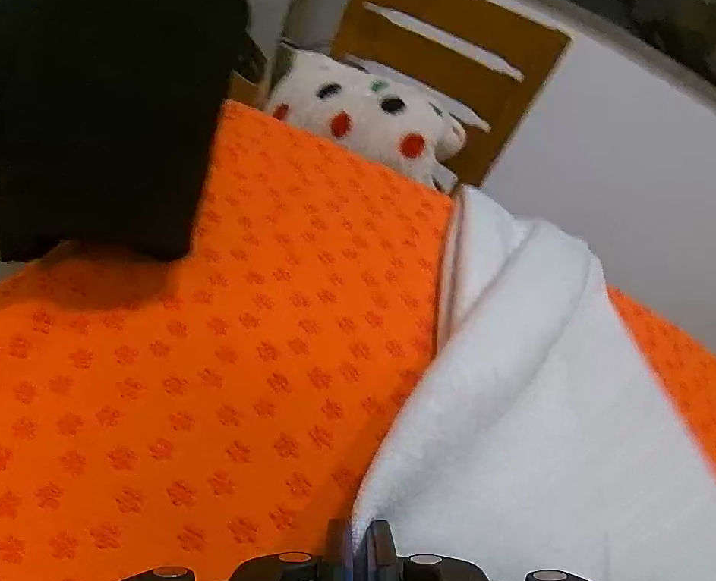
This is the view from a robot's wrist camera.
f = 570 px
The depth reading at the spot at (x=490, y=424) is 223 mm.
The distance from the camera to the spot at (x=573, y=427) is 248 mm.
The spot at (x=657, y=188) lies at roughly 1593 mm from the camera.
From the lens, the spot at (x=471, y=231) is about 386 mm away.
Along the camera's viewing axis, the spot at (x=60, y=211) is 227 mm out.
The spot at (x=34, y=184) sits 223 mm from the camera.
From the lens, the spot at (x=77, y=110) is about 243 mm away.
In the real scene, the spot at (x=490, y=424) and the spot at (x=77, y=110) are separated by 238 mm, point to point.
